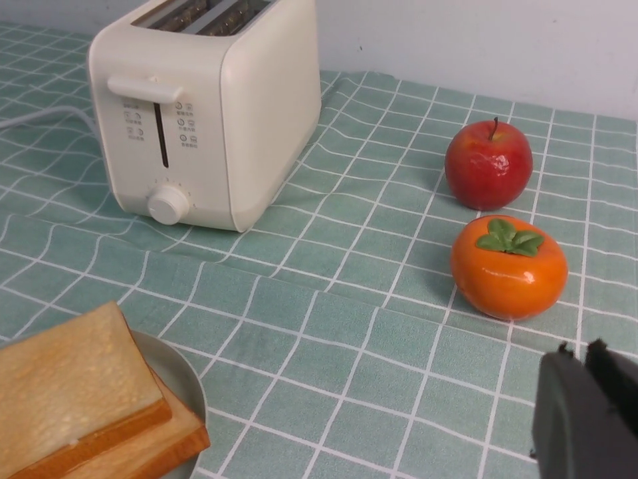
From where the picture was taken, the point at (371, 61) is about 82.1 centimetres away.
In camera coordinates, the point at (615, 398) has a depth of 9.1 centimetres.
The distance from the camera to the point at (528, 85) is 75.7 centimetres.
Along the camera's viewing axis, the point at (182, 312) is 46.7 centimetres out.
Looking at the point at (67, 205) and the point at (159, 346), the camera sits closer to the point at (159, 346).
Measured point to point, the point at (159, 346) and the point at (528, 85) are 57.2 centimetres apart.
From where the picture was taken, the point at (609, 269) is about 50.3 centimetres away.
